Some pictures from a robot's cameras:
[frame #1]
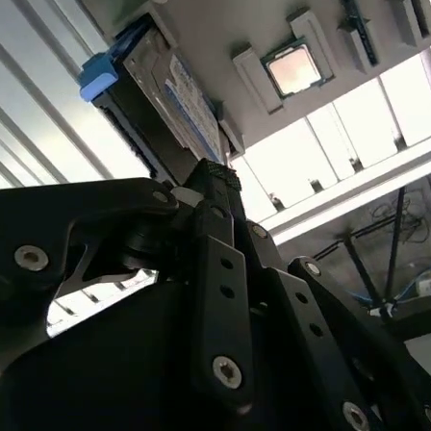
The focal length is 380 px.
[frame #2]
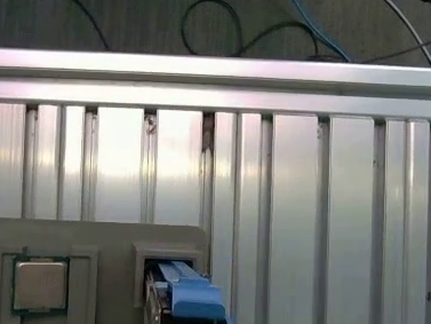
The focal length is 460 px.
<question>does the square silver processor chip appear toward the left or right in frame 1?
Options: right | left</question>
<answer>right</answer>
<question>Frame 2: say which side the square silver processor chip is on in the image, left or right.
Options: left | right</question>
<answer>left</answer>
